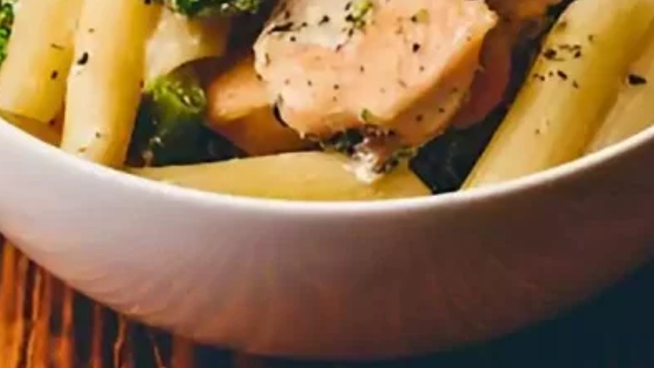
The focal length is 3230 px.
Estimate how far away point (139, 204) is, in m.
0.506
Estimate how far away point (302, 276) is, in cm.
51.1
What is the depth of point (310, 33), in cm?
52.6
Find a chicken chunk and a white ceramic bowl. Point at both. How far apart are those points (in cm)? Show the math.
Chicken chunk: pixel (371, 58), depth ~ 51.7 cm
White ceramic bowl: pixel (419, 236), depth ~ 50.4 cm
Difference in the image plane ~ 2.7 cm
Depth difference = 51.7 - 50.4 = 1.3 cm
Distance = sqrt(difference in the image plane**2 + depth difference**2) = sqrt(2.7**2 + 1.3**2) = 3.0 cm
